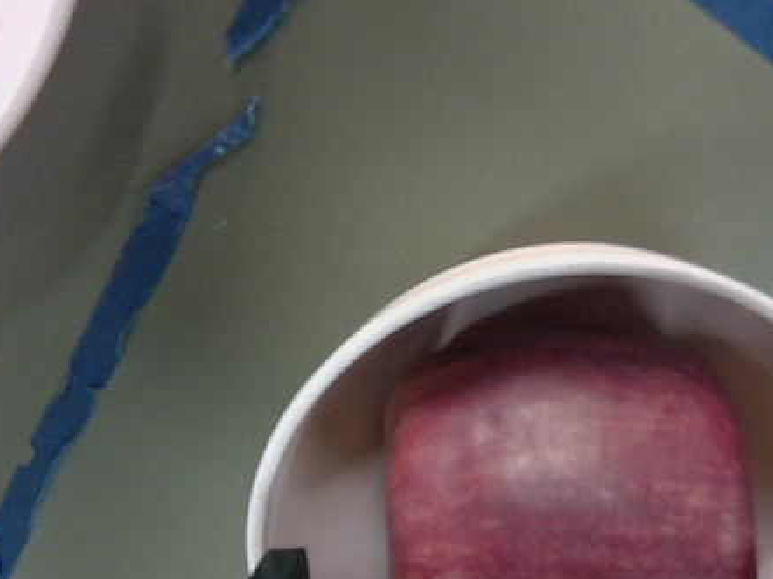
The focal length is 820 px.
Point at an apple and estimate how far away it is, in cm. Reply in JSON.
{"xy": [571, 494], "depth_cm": 13.2}
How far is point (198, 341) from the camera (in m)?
0.190
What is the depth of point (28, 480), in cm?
20.5
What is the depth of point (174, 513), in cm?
21.0
